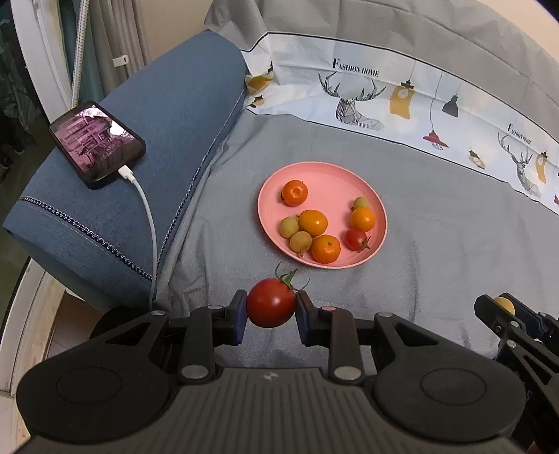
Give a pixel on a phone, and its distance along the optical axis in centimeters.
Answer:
(96,141), 23.0 centimeters

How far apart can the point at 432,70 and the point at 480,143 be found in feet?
0.873

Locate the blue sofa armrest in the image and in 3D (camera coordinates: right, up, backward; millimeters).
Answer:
(167, 115), at (-145, 161, -310)

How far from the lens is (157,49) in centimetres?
76.3

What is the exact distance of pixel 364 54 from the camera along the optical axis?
51.9 cm

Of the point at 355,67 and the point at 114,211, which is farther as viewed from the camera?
the point at 355,67

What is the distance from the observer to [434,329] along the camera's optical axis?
0.302 meters

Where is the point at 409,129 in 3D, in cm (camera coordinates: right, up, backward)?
(35.0, 26.7, -56.9)

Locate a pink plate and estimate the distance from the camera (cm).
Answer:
[335,176], 43.8 cm

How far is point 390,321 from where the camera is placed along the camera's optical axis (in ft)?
0.293

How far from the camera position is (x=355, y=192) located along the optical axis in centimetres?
42.4

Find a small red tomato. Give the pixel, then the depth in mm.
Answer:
(356, 239), 358 mm

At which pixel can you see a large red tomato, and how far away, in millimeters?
[270, 302], 131 millimeters

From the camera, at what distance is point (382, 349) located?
3.09 inches

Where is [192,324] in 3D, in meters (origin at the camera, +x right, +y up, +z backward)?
(-0.029, -0.033, -0.087)

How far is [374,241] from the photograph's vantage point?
367 millimetres

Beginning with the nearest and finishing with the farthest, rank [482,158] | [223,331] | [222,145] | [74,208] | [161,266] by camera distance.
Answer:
[223,331], [74,208], [161,266], [222,145], [482,158]

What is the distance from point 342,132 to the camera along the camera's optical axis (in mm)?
538

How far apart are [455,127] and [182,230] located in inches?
30.02

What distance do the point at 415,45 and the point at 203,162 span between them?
0.604 m

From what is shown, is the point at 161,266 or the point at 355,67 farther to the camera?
the point at 355,67

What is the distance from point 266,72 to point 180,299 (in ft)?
1.728
